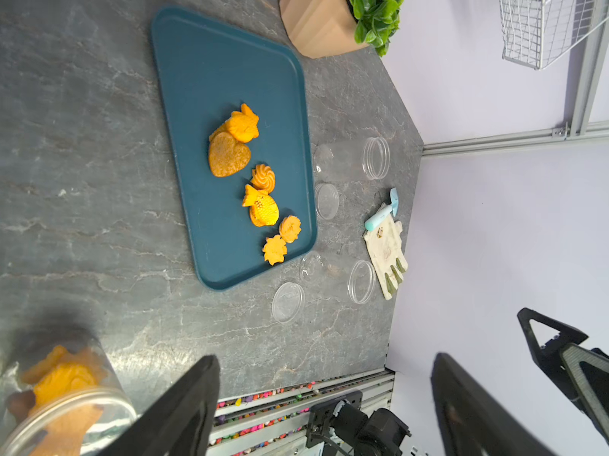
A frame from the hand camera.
- how far away is the fish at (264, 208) from the gripper's fingertips in x, y and z? use meters and camera axes x right, y down, z forward, measuring from the fingertips.
= (-0.075, -0.072, 0.256)
